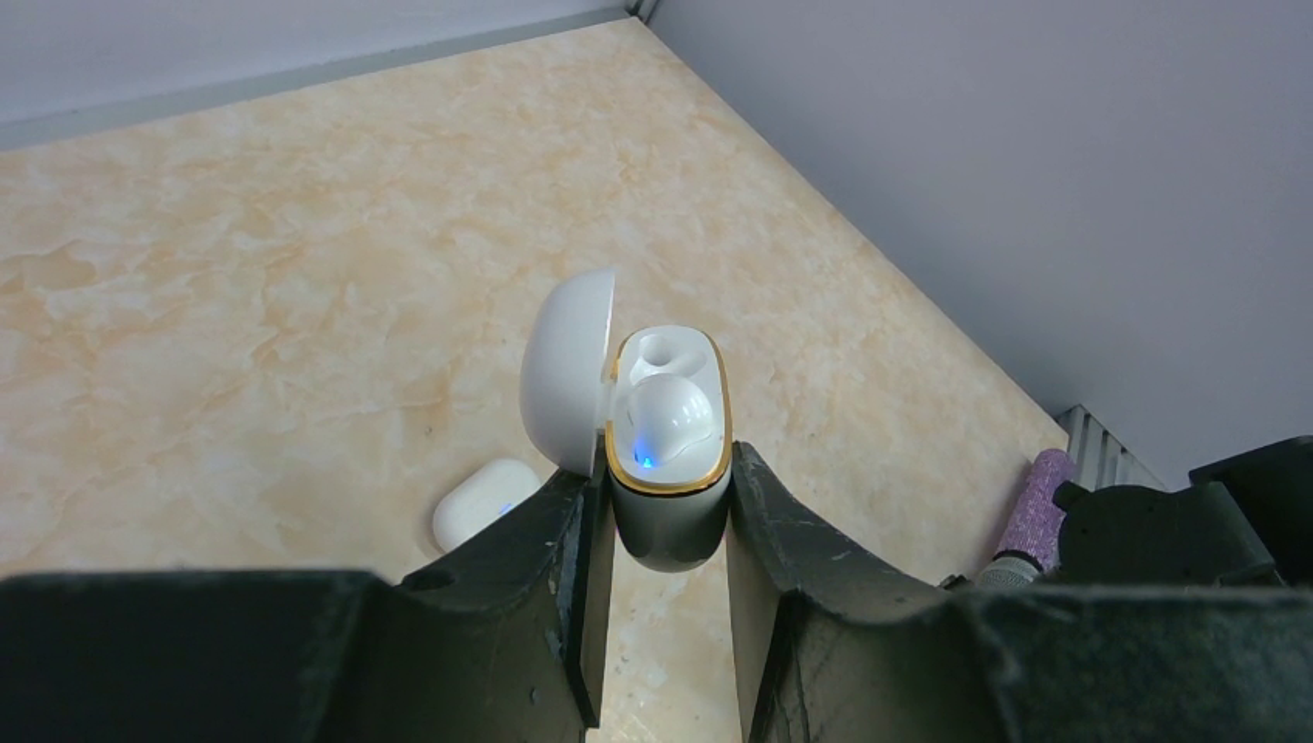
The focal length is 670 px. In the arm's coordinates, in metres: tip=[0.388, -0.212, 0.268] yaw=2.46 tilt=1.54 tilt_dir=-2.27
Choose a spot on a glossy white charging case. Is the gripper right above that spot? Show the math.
Glossy white charging case: pixel (649, 401)
Where the gripper would land: (667, 458)
Gap right in the image: about -0.018 m
Gap up in the image: about -0.009 m, ignoring height (the point only appears above the landing spot because of the viewpoint)
Image right, in the arm's axes = (cos(yaw), sin(yaw)) = (cos(2.46), sin(2.46)) = (-0.777, 0.630)
Image up, in the arm's axes = (-sin(yaw), cos(yaw)) = (-0.630, -0.777)
Move = gap right * image right + gap up * image up = -0.018 * (-0.777, 0.630) + (-0.009) * (-0.630, -0.777) = (0.020, -0.004) m
Goal = tip + move = (0.388, -0.212) + (0.020, -0.004) = (0.408, -0.216) m
Distance to move = sqrt(0.020^2 + (-0.004)^2) = 0.02040 m
Lined up (within 0.02 m)? 0.02040 >= 0.02, so no
